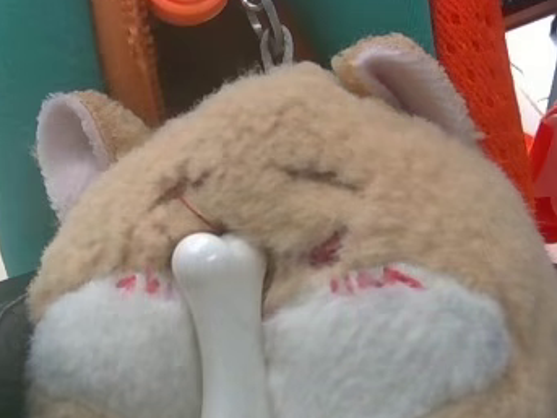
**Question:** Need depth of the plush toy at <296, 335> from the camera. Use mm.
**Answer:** 66

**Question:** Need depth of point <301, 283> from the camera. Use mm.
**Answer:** 69

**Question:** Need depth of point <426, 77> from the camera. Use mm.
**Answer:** 84

